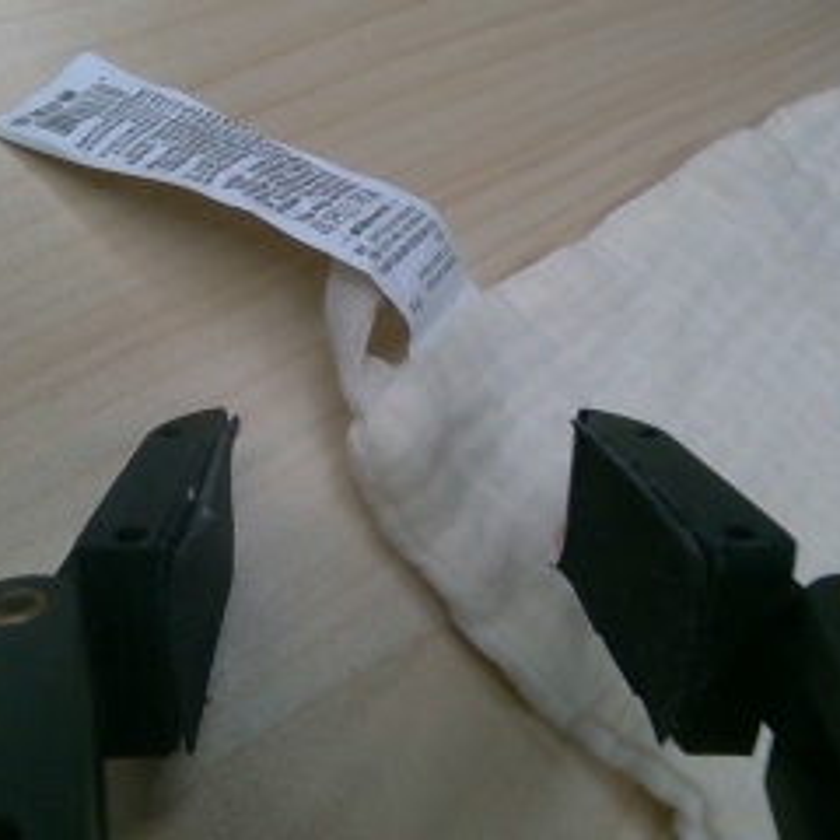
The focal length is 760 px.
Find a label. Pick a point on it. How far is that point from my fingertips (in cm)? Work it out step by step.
Where the fingertips would meet: pixel (394, 470), depth ≈ 11.4 cm
Label: pixel (243, 173), depth ≈ 13.7 cm
Forward = object depth − fingertip depth = 13.7 − 11.4 = 2.3 cm
Right of the fingertips ≈ -2.5 cm
Down from the fingertips ≈ -5.2 cm
Straight-line distance = √(forward² + right² + down²) = √(2.3² + (-2.5)² + (-5.2)²) = 6.2 cm
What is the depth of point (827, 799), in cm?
6.1
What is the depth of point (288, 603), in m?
0.108
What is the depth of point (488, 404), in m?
0.132
